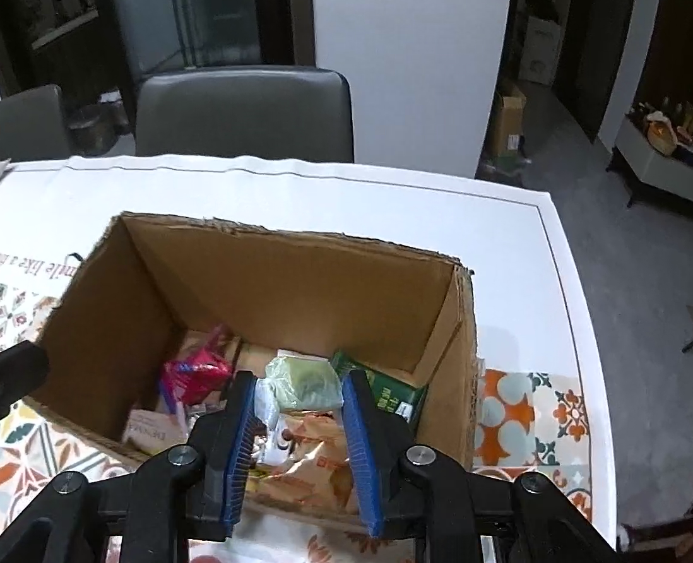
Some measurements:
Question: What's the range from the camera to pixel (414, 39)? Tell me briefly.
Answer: About 1031 mm from the camera.

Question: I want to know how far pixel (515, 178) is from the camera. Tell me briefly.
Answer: Around 1453 mm.

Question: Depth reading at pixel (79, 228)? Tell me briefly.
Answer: 451 mm from the camera.

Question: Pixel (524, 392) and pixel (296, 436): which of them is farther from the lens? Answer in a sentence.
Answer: My answer is pixel (524, 392).

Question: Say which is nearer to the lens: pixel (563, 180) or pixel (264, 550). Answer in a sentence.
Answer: Pixel (264, 550) is closer to the camera.

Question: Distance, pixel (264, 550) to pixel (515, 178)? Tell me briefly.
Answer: Straight line: 1557 mm.

